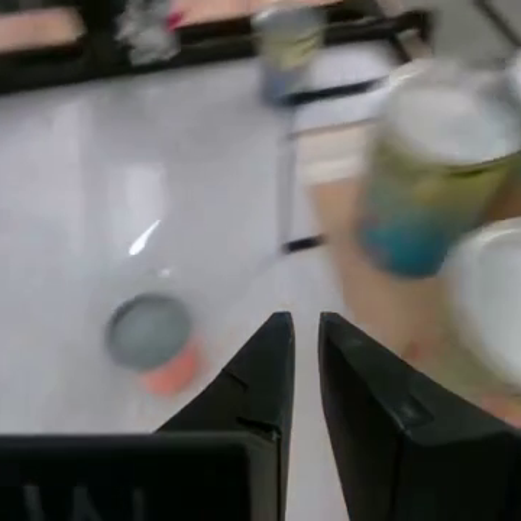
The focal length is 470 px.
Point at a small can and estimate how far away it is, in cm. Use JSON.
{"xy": [452, 135], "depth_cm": 20.1}
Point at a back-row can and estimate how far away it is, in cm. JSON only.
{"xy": [500, 145], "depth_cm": 19.7}
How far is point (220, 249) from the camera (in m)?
0.462
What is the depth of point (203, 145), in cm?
53.8
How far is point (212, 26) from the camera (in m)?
0.633
